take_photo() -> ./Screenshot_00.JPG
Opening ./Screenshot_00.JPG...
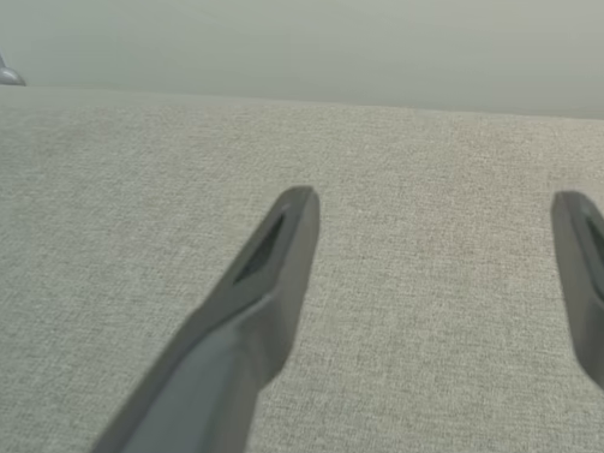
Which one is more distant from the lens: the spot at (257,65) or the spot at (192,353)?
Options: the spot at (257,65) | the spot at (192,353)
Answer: the spot at (257,65)
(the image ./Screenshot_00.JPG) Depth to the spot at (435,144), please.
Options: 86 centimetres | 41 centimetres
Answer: 41 centimetres
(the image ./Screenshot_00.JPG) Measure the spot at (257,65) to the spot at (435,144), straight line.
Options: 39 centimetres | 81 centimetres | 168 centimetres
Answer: 39 centimetres
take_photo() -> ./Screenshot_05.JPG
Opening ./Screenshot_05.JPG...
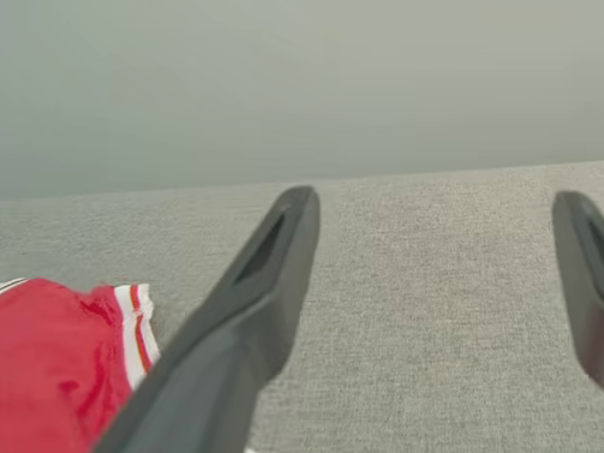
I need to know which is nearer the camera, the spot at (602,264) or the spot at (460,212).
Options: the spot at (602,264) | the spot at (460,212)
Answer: the spot at (602,264)
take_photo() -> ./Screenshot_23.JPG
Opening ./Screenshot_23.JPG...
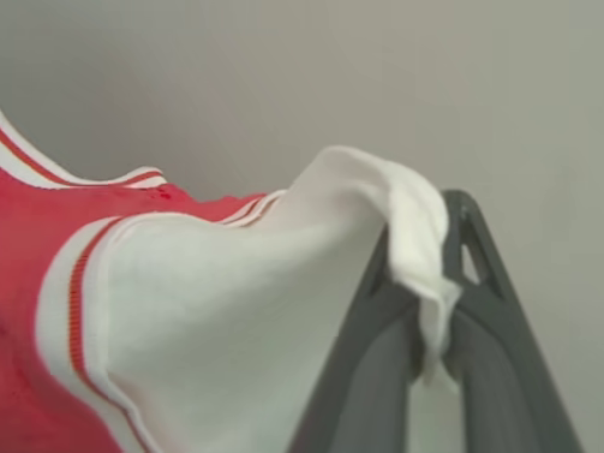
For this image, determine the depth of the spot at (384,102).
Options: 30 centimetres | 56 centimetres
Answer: 30 centimetres
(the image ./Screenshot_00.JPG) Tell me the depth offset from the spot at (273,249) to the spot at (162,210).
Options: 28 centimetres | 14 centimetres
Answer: 28 centimetres
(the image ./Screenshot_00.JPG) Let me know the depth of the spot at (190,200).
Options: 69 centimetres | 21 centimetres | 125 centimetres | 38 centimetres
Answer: 38 centimetres
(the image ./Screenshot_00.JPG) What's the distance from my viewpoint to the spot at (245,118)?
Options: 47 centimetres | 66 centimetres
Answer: 47 centimetres
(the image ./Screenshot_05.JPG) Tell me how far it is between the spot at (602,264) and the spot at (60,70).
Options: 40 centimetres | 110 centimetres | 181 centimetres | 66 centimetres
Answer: 66 centimetres
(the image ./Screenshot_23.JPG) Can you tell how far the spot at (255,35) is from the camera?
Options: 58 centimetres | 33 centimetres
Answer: 33 centimetres
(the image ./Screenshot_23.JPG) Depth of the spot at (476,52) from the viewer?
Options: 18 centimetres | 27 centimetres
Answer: 27 centimetres
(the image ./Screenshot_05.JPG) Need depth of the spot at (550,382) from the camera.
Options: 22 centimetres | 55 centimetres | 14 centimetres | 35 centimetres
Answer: 22 centimetres
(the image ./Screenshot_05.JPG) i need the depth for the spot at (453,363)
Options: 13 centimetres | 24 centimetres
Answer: 24 centimetres
